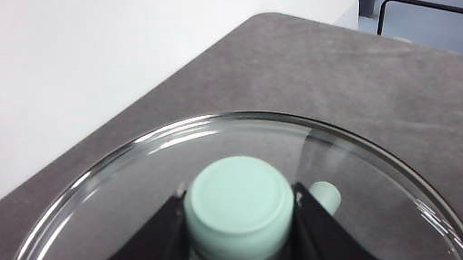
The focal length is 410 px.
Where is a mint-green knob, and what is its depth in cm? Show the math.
Location: (239, 200)
Edges: (188, 189), (286, 238)
Size in the image = √((286 - 188)² + (238 - 189)²) = 110 px
Physical size ≈ 2.9 cm
Distance from the camera = focal length × physical size / size in the image = 410 × 2.9 / 110 = 10.8 cm
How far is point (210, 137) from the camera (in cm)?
19.9
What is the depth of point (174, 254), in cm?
9.3
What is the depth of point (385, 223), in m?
0.167
